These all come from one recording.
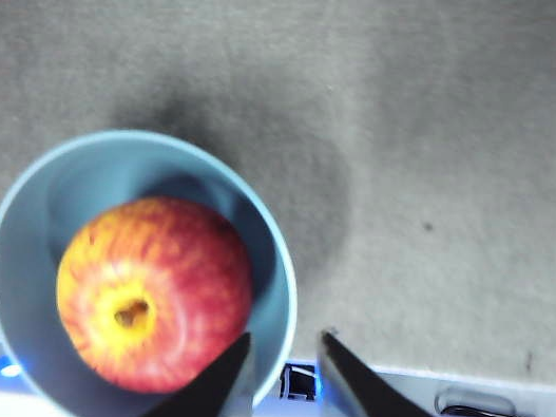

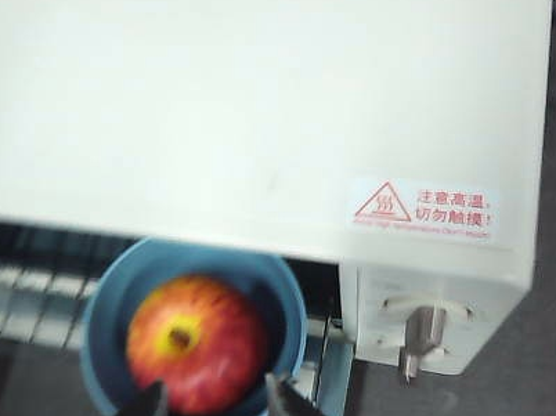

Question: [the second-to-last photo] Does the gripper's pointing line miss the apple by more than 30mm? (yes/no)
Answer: yes

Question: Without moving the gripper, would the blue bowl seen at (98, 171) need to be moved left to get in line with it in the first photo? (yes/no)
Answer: no

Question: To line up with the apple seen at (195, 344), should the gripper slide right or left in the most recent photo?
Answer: left

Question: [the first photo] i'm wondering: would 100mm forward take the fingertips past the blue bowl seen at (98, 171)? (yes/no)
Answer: yes

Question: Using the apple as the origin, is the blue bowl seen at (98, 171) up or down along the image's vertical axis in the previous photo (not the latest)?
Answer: up

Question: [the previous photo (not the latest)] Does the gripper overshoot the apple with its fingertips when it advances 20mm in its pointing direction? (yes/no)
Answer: no

